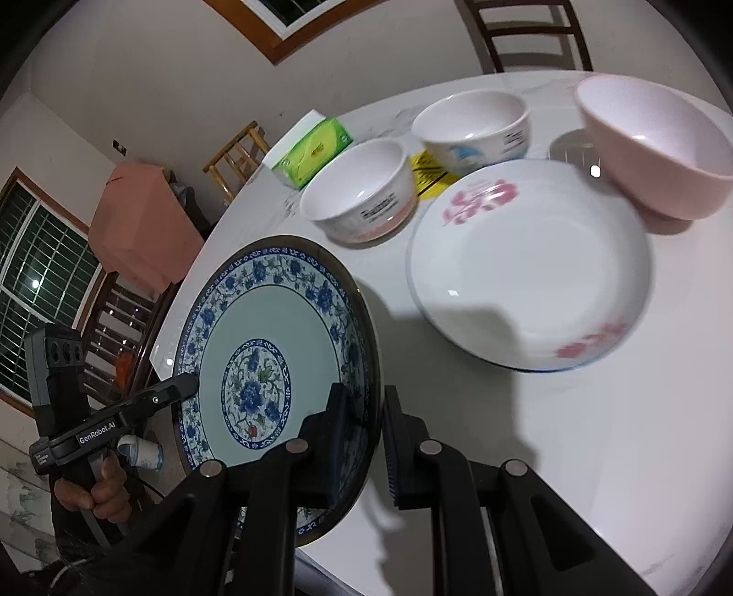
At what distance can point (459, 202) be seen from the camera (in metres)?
0.205

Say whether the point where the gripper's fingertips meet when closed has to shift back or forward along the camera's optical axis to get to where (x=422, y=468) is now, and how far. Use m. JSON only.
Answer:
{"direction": "back", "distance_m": 0.058}

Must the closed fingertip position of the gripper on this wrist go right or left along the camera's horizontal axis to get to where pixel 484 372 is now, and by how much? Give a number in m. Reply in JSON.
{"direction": "right", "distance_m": 0.075}

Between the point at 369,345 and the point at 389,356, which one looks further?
the point at 389,356

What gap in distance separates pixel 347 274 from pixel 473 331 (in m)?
0.087

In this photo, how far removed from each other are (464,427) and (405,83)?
1.197m

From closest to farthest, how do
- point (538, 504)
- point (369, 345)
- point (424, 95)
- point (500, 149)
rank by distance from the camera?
point (538, 504) < point (369, 345) < point (500, 149) < point (424, 95)

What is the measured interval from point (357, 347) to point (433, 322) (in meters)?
0.056

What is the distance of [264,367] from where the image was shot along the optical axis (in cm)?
16.9

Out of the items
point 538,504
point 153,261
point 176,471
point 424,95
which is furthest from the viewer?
point 153,261

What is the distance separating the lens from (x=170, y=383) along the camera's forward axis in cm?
18.0

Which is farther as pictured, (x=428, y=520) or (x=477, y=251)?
(x=477, y=251)

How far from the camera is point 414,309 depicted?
0.208m

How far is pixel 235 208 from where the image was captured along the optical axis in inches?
24.20

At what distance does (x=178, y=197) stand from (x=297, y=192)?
83.07 inches

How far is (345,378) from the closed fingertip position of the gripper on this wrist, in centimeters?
1.2

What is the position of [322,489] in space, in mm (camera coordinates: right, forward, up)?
(-10, 64, -46)

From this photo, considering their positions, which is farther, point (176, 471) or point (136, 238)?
point (136, 238)

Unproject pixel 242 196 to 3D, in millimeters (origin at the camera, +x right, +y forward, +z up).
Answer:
(-310, 633, 312)

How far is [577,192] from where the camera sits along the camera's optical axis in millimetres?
149

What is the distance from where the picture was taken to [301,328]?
158mm

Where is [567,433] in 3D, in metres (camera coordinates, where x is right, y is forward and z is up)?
(0.114, 0.115, -0.064)

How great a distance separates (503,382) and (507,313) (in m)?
0.046

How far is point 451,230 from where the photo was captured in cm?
20.6

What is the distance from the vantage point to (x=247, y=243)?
44.9cm

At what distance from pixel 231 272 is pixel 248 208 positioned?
43.3cm

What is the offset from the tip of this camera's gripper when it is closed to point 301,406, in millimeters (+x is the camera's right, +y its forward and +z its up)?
(-35, 19, -13)
